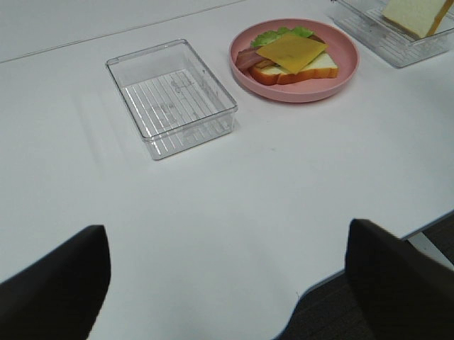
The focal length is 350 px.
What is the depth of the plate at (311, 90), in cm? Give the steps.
Physical size ≈ 20.5 cm
Opposite edges: (230, 60), (358, 60)
Size in pixels = 358 − 230 = 128 px
Distance = focal length × physical size ÷ size in pixels = 350 × 20.5 ÷ 128 = 56.1 cm
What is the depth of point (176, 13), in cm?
72.4
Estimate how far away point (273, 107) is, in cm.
53.2
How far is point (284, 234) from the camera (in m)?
0.393
